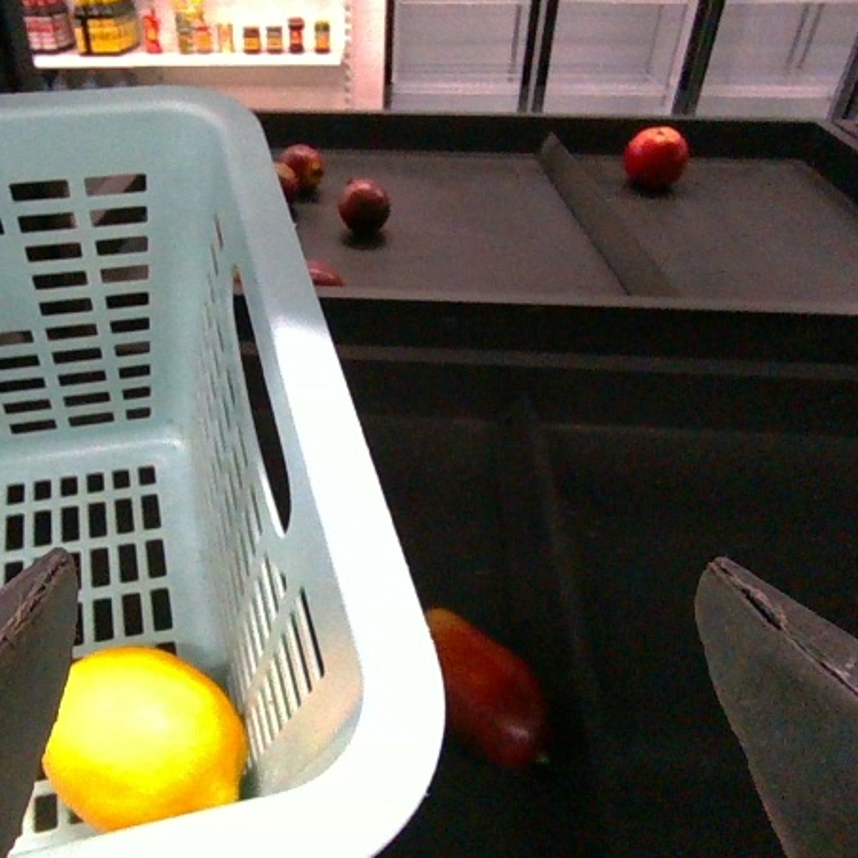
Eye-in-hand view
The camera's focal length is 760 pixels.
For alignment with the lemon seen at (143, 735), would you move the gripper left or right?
Left
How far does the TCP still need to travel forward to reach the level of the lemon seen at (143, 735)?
About 98 millimetres
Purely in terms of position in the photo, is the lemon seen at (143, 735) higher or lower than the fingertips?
Lower
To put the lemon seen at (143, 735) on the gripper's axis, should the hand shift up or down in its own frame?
Down
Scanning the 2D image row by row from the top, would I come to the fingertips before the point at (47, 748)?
Yes
